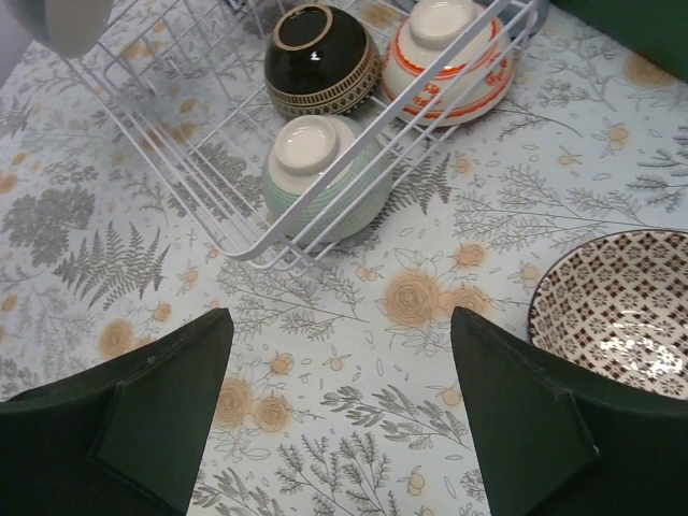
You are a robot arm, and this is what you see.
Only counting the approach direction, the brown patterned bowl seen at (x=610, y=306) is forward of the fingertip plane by 66 millimeters.
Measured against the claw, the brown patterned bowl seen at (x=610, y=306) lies right.
